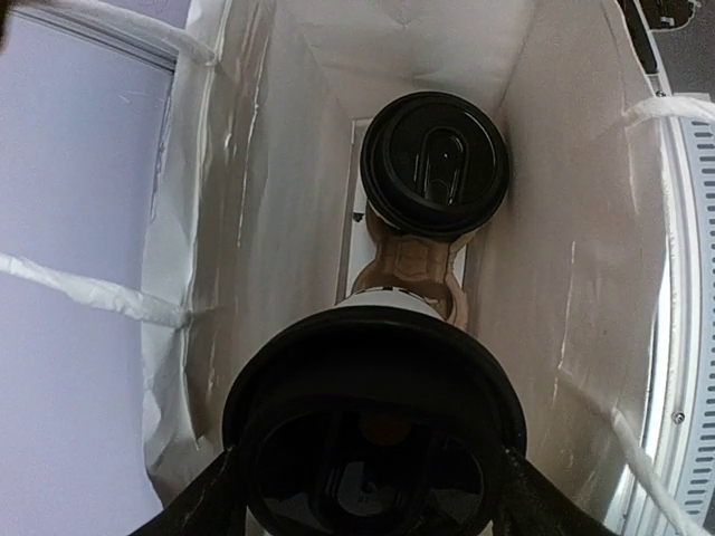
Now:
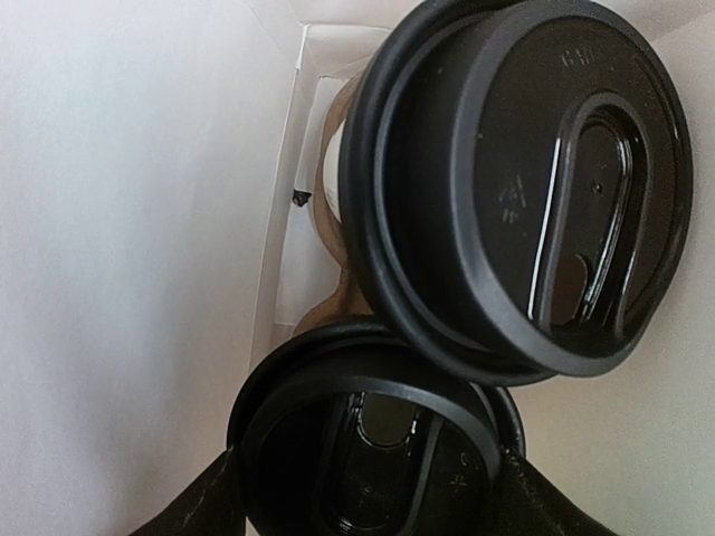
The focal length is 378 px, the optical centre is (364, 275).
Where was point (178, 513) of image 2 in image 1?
on the gripper
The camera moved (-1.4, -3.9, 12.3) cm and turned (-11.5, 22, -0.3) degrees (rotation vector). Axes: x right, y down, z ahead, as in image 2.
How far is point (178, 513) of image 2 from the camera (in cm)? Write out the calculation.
Same point in image 1: it moves with the camera, so can't triangulate
Depth by eye ≈ 6.0 cm
